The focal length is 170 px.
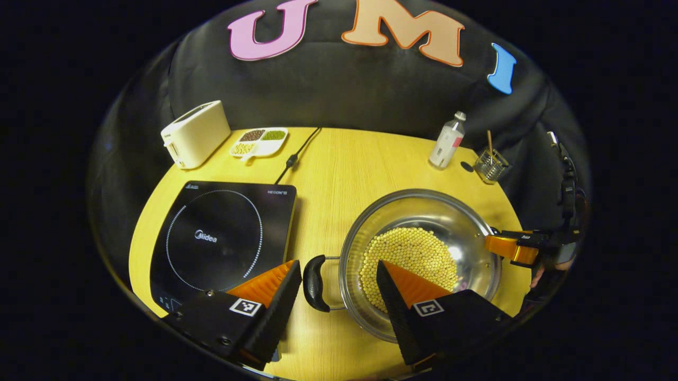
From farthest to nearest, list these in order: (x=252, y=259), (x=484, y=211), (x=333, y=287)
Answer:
(x=484, y=211) > (x=333, y=287) > (x=252, y=259)

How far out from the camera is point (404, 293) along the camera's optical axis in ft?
0.293

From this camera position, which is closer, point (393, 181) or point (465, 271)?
point (465, 271)

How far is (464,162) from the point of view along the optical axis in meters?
0.433

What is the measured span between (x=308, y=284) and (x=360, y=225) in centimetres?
10.2

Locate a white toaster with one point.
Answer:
(195, 132)

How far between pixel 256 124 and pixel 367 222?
0.528 meters

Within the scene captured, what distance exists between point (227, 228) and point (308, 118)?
0.427 meters

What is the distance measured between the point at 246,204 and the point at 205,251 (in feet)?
0.372

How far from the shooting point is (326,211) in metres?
0.302

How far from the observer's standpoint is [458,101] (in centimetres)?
33.9

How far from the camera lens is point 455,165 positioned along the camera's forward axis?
0.418m

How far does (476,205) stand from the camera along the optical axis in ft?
1.044

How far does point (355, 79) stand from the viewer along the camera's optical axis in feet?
1.148

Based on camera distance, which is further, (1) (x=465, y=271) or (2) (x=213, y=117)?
(2) (x=213, y=117)

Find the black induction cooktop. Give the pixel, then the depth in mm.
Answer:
(222, 238), 199 mm

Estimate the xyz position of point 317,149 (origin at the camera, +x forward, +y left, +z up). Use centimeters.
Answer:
(42.8, 5.7, 13.0)

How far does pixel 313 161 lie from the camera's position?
0.395 meters

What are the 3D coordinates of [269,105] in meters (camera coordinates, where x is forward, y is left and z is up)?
(0.431, 0.219, 0.312)

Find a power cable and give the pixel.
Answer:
[295,155]
